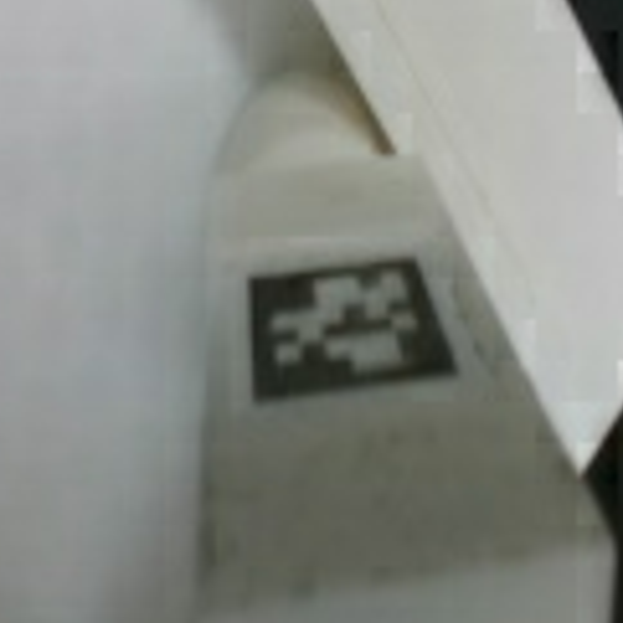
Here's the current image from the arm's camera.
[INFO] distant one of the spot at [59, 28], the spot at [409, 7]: the spot at [59, 28]
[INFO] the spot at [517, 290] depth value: 133 mm
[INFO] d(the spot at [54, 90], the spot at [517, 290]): 83 mm
